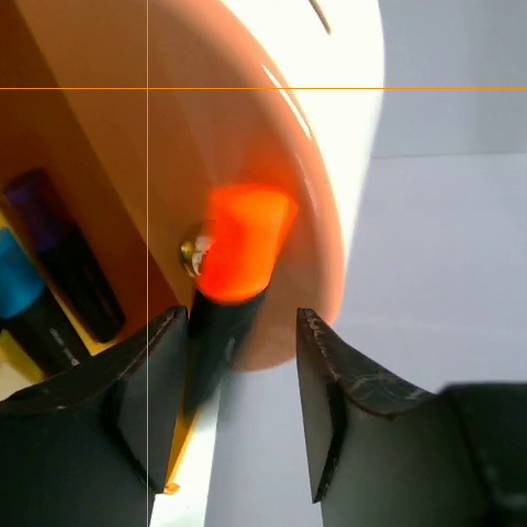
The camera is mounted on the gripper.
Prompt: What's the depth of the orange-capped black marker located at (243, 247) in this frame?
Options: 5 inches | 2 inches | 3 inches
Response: 5 inches

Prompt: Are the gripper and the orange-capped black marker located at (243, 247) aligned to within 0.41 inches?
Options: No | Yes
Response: No

